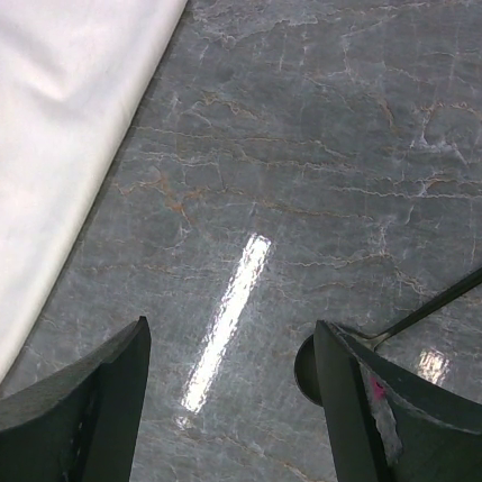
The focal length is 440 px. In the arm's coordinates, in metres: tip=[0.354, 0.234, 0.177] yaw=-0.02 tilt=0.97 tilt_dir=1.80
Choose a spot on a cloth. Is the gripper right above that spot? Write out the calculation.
Cloth: at (16, 94)
Where the gripper would land: (313, 313)
Gap right in the image ≈ -0.263 m
Gap up in the image ≈ 0.194 m
Image right, in the arm's axes = (cos(yaw), sin(yaw)) = (cos(-0.02), sin(-0.02)) = (1.000, -0.020)
Image up, in the arm's axes = (-sin(yaw), cos(yaw)) = (0.020, 1.000)
Move = gap right · image right + gap up · image up = -0.263 · (1.000, -0.020) + 0.194 · (0.020, 1.000) = (-0.259, 0.199) m
New position = tip + move = (0.354, 0.234) + (-0.259, 0.199) = (0.095, 0.433) m
Distance to move = √((-0.259)² + 0.199²) = 0.327 m
Lined up (within 0.02 m)? 0.327 ≥ 0.02, so no
